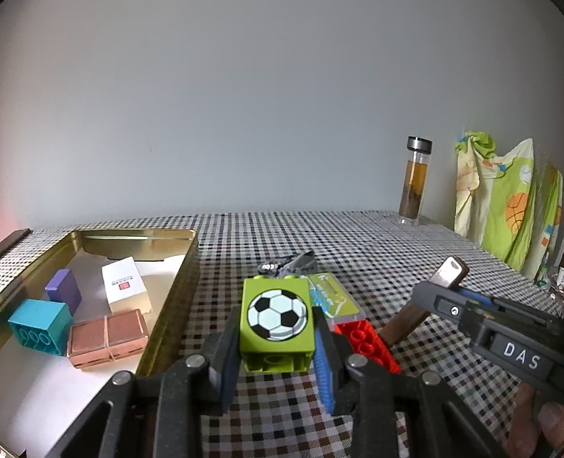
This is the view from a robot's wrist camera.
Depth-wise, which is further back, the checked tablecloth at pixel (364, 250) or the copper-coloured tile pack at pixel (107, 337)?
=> The more distant is the checked tablecloth.
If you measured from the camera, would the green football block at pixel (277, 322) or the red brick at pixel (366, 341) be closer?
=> The green football block, I think.
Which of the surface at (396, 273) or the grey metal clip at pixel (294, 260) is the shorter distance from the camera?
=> That would be the grey metal clip at pixel (294, 260).
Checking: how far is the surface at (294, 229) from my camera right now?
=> It's roughly 45.1 centimetres from the lens.
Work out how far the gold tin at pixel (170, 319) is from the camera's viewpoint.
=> That's 15.6 centimetres.
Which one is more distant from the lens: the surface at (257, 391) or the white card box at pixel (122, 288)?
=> The white card box at pixel (122, 288) is farther.
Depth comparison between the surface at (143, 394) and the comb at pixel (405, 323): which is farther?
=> Looks like the comb at pixel (405, 323).
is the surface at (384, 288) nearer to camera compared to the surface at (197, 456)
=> no
